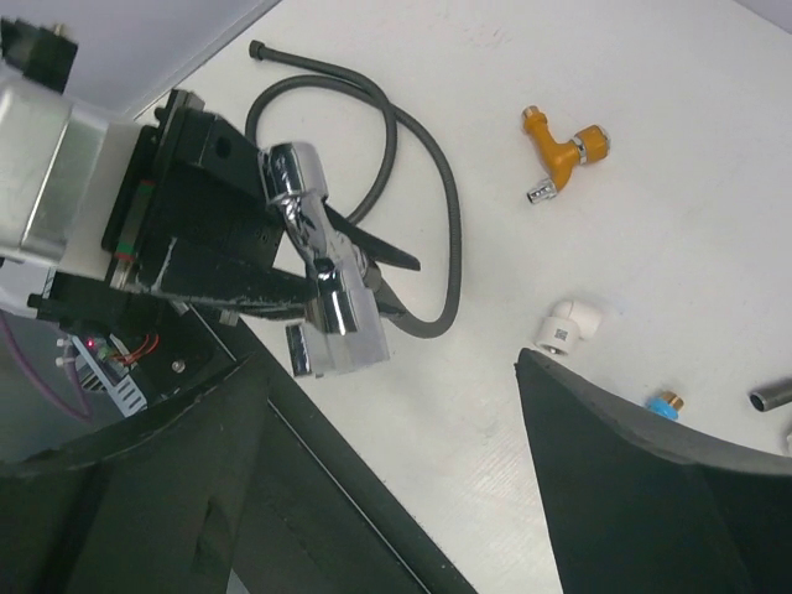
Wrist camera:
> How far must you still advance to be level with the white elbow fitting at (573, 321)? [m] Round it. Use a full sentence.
Counting only the direction the gripper points, the white elbow fitting at (573, 321) is ahead of the jaw tips by 0.21 meters.
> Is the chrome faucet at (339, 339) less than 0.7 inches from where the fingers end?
no
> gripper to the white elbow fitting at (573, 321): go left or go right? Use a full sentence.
With the gripper as reference, the white elbow fitting at (573, 321) sits to the right.
